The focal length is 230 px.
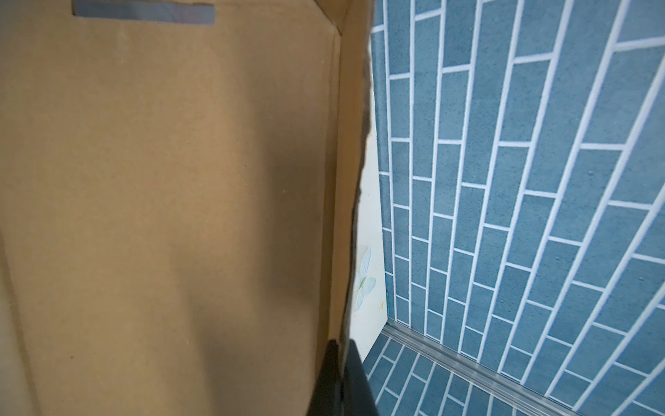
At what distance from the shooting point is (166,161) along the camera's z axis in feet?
0.342

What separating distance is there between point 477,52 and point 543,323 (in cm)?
42.7

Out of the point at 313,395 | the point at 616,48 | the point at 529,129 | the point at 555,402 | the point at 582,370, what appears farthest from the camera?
the point at 555,402

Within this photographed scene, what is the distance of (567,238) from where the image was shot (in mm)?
330

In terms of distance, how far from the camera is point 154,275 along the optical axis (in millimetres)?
113

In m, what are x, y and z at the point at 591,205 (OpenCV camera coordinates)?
(0.324, -0.016, 0.299)

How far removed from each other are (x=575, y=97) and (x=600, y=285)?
9.91 inches

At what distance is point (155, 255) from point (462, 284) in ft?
1.662

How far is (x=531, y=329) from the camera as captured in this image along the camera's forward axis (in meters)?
0.429

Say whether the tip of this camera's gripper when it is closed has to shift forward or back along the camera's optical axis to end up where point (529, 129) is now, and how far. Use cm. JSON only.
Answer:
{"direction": "forward", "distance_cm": 20.8}

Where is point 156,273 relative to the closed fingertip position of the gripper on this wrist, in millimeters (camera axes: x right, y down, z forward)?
(-87, -26, 18)

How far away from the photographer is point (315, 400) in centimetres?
6.5

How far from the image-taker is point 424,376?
0.572 m

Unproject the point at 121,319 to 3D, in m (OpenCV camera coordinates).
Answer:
(-0.103, 0.045, 0.110)

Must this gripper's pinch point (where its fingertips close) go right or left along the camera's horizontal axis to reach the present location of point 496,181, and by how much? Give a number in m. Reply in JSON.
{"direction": "right", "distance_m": 0.239}

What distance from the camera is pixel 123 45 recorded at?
0.313 feet

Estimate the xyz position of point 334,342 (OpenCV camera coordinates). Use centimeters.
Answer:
(-0.1, 4.4, 8.8)

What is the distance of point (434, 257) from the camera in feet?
1.586

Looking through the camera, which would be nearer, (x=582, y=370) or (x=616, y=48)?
(x=616, y=48)

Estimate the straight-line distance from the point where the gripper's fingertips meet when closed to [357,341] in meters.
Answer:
0.456

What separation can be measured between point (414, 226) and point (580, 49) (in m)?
0.314

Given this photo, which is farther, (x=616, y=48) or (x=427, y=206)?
(x=427, y=206)

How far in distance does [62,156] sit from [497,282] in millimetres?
536

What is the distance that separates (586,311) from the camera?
0.360 metres

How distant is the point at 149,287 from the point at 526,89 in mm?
408

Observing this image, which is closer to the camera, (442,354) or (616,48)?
(616,48)

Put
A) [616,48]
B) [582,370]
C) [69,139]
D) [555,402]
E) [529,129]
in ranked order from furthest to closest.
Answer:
[555,402] → [582,370] → [529,129] → [616,48] → [69,139]
